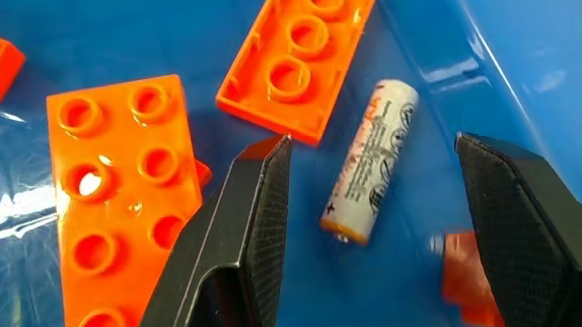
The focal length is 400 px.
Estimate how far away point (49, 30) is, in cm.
12.8
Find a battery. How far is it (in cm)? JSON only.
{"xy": [369, 159], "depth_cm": 11.5}
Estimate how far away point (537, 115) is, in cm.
13.7
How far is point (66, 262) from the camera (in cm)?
8.6
